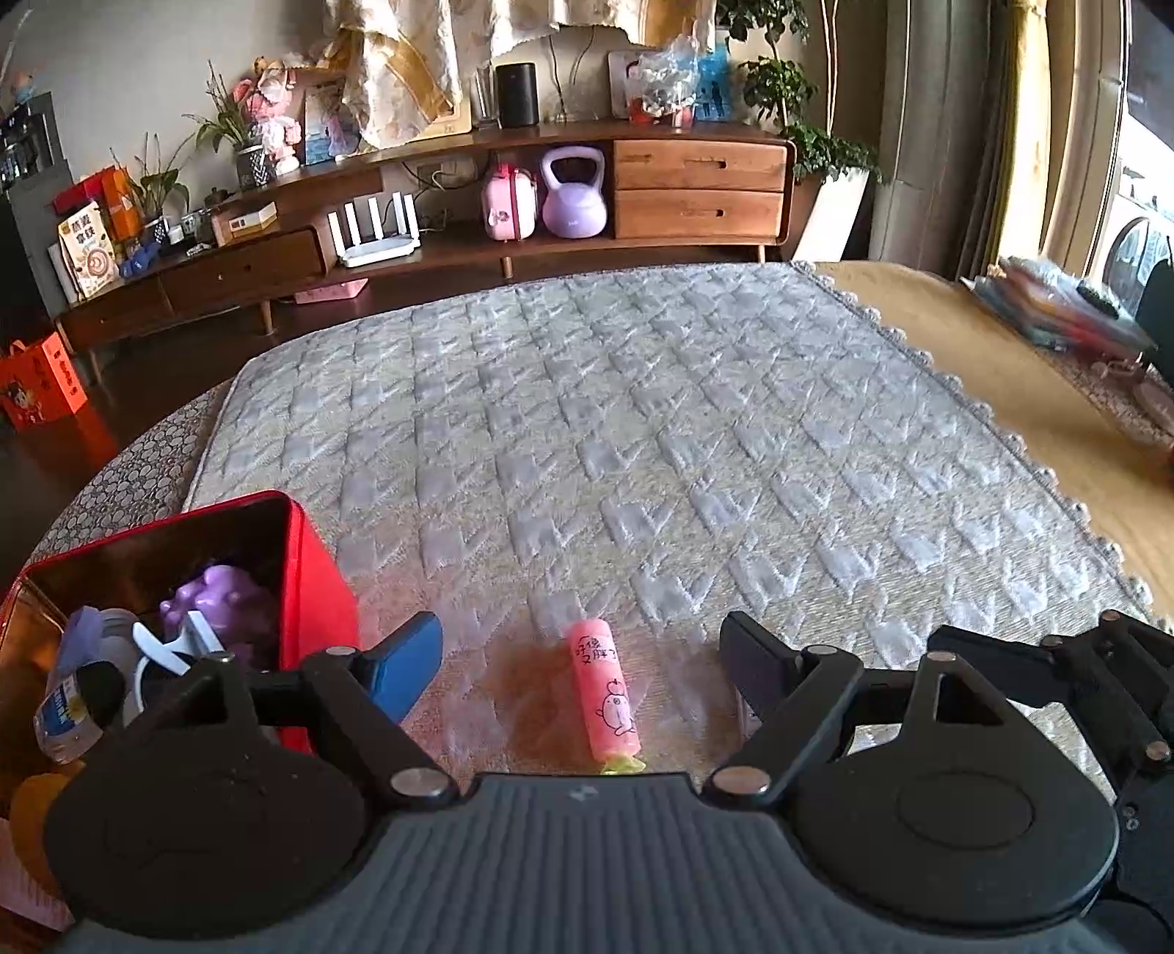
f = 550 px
Query: Okay, the broad tabletop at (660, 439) versus the red box: which one's closer to the camera?
(A) the broad tabletop
(B) the red box
Result: B
Query: Okay, the long wooden sideboard versus the purple toy: which one's closer to the camera?
(A) the long wooden sideboard
(B) the purple toy
Result: B
Query: Estimate how far from the lens the pink tube is.
(A) 37.0 centimetres
(B) 17.8 centimetres
(C) 25.7 centimetres
Result: B
Query: The pink tube — how wide is it in reality? (in cm)
Result: 1.7 centimetres.
